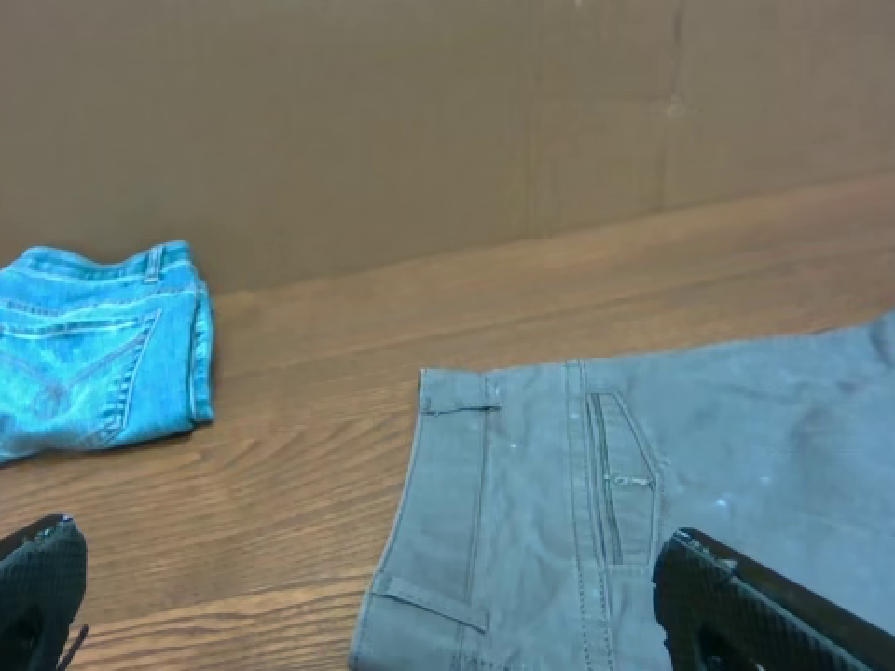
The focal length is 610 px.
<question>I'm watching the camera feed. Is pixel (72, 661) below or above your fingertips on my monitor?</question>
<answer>below</answer>
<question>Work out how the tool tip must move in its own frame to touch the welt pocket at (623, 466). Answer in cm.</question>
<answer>13.7 cm right, then 14.0 cm down, then 19.8 cm forward</answer>
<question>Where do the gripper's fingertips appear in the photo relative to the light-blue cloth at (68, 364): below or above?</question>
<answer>below</answer>
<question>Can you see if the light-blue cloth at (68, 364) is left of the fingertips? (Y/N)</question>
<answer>Y</answer>
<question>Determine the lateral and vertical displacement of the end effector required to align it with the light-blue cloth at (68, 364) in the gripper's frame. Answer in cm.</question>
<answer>23.1 cm left, then 14.5 cm down</answer>
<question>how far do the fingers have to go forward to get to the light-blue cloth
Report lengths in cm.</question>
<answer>~32.5 cm</answer>
